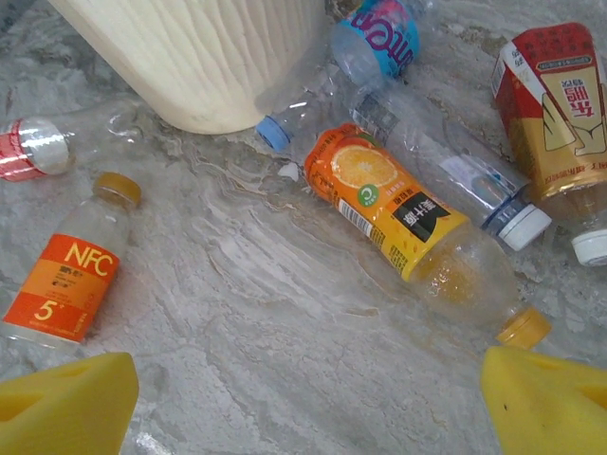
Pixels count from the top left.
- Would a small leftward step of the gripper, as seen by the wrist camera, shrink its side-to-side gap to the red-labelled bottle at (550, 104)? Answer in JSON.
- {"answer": "no"}
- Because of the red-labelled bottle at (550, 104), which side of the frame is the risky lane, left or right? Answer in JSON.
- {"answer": "right"}
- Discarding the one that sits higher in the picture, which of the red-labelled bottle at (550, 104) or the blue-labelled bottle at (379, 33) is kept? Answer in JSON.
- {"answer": "the red-labelled bottle"}
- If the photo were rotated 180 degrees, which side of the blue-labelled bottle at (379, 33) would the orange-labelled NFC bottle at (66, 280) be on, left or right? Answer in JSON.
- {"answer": "right"}
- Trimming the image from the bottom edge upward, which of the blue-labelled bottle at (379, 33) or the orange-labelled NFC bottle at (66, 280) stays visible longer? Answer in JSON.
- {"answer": "the blue-labelled bottle"}
